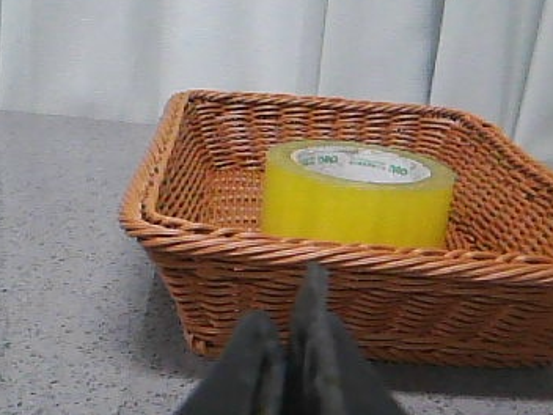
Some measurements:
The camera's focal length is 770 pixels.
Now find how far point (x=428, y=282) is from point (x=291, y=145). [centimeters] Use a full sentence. Point (x=291, y=145) and point (x=428, y=282) are 18.8 centimeters apart.
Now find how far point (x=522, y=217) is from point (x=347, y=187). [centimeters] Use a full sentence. Point (x=347, y=187) and point (x=522, y=217) are 12.4 centimeters apart.
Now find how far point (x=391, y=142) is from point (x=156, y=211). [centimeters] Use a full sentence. Point (x=156, y=211) and point (x=391, y=142) are 33.0 centimeters apart.
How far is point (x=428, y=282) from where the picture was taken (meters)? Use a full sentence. Point (x=428, y=282) is at a depth of 0.310 meters.
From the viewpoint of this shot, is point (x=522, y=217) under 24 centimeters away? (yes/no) no
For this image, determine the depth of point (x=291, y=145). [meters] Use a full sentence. Seen from the camera, point (x=291, y=145) lies at a depth of 0.477 meters.
